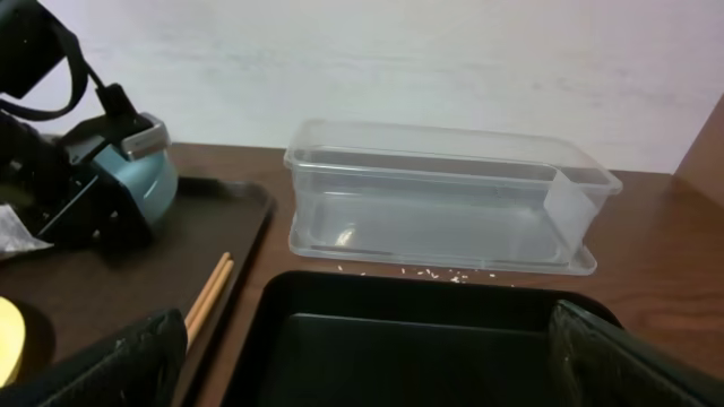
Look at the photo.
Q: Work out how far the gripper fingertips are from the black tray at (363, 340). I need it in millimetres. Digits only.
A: 212
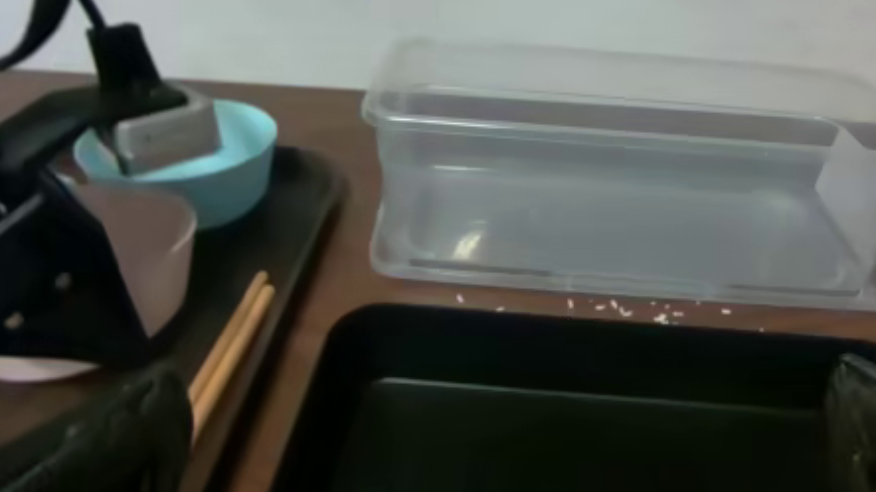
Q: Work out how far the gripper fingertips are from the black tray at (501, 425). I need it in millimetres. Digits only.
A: 212
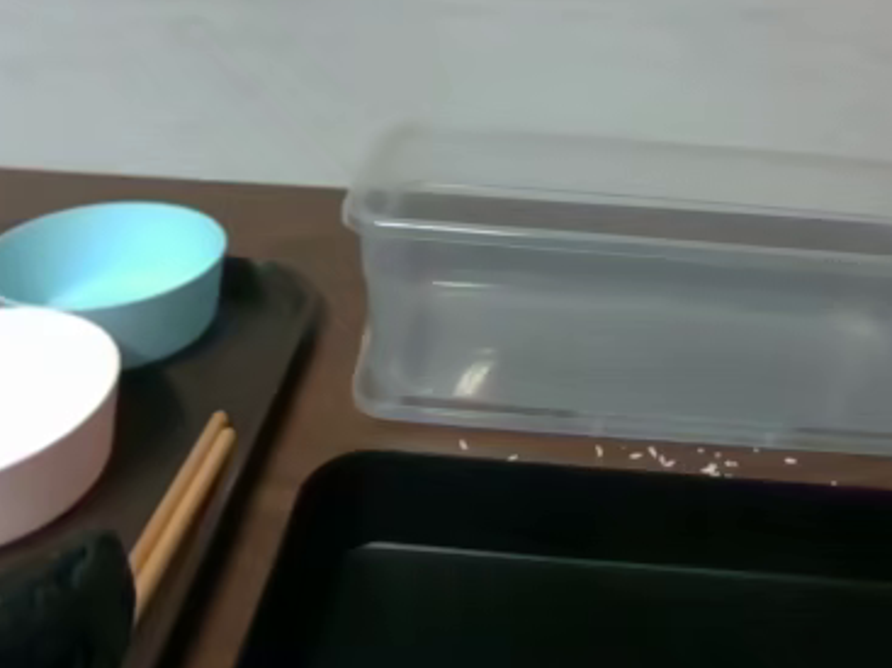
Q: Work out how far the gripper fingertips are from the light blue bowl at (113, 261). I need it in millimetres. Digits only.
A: 424
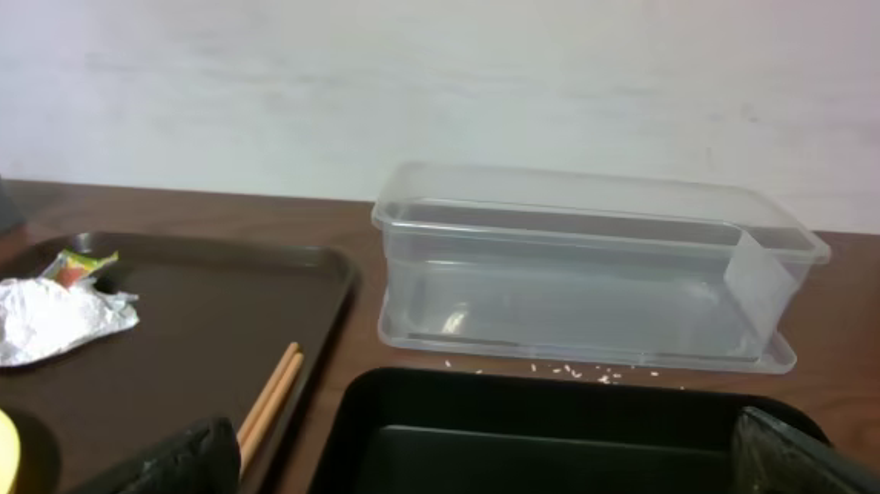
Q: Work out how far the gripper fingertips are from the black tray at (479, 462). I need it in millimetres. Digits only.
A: 212
